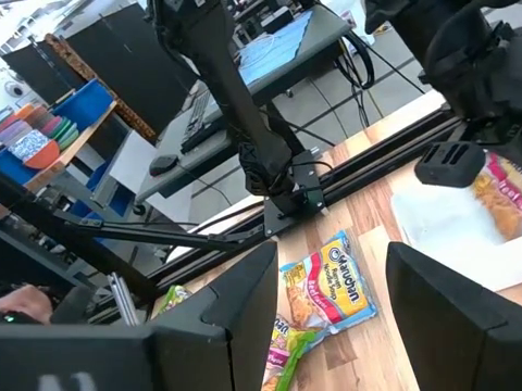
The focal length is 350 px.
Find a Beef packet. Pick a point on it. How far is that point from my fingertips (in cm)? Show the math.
Where the fingertips would meet: at (334, 257), depth ≈ 10.9 cm
Beef packet: at (332, 303), depth ≈ 45.0 cm
Ahead = object depth − fingertip depth = 45.0 − 10.9 = 34.1 cm
Right of the fingertips ≈ 3.0 cm
Down from the fingertips ≈ 11.7 cm
Total distance = √(ahead² + right² + down²) = √(34.1² + 3.0² + 11.7²) = 36.2 cm
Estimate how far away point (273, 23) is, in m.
1.273
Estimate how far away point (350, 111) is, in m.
2.468
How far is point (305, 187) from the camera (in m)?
0.653
